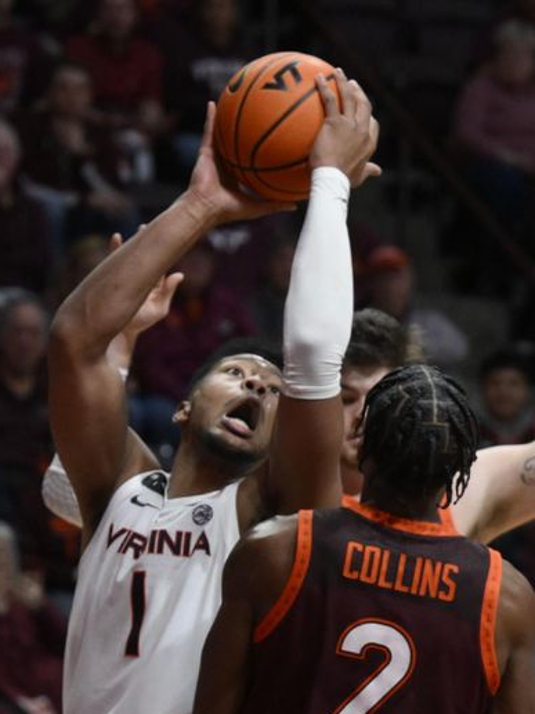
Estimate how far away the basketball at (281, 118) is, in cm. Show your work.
Edge pixels: (287, 51), (255, 199)
Physical size ≈ 31.5 cm
Size in the image = sqrt((287 - 255)^2 + (199 - 51)^2) = 151 px
Focal length ≈ 3350 px
Distance from the camera = focal length * physical size / size in the image = 3350 * 31.5 / 151 = 698.8 cm
